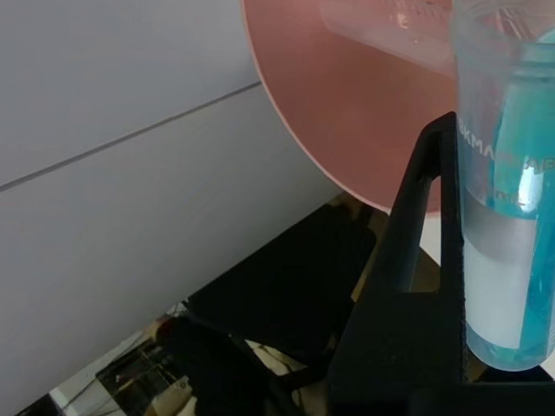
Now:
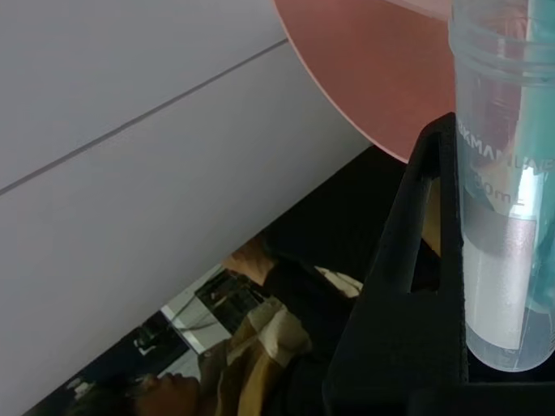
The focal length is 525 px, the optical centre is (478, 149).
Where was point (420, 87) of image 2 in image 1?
[391, 133]
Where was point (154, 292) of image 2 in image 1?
[60, 365]
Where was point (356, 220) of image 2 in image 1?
[293, 289]
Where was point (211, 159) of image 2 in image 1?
[148, 212]
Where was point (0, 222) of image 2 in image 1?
out of view
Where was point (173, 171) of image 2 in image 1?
[105, 223]
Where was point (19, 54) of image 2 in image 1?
out of view
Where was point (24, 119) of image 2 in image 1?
out of view
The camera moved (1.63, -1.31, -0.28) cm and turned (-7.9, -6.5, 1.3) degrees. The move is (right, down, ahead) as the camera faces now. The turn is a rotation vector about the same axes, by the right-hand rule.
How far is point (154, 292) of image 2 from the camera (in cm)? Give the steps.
In image 1: (60, 365)
Lens distortion: too large to triangulate
Depth ≈ 54.1 cm
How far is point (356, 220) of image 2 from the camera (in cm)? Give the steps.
In image 1: (293, 289)
Lens distortion: small
Without the rotation = (293, 289) rotated by (7.9, 6.5, -1.3) degrees = (364, 214)
Disparity in x = 364 - 356 = 8 px, too small to triangulate
Depth ≈ 107.2 cm
